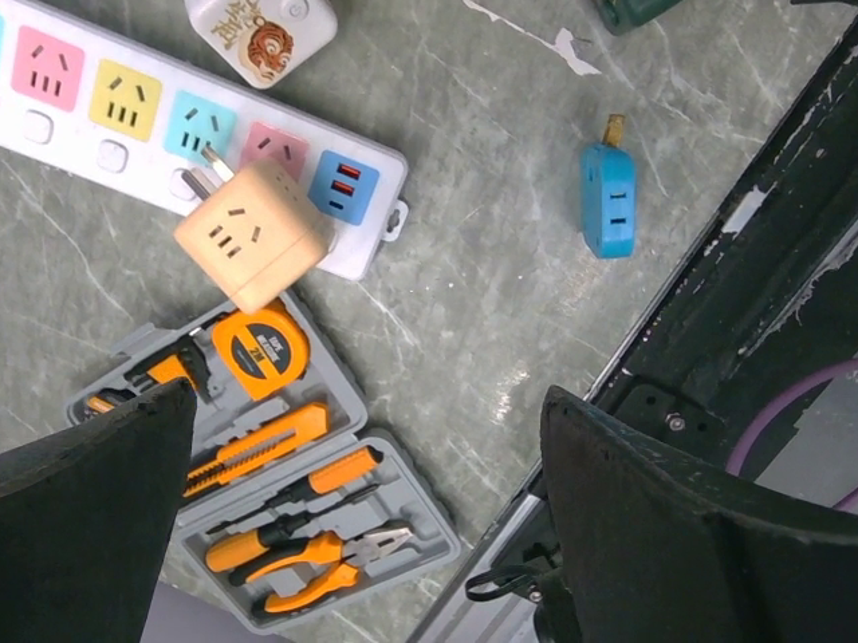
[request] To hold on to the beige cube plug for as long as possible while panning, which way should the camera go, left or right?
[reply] Left.
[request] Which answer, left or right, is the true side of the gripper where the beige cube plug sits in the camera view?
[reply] Left.
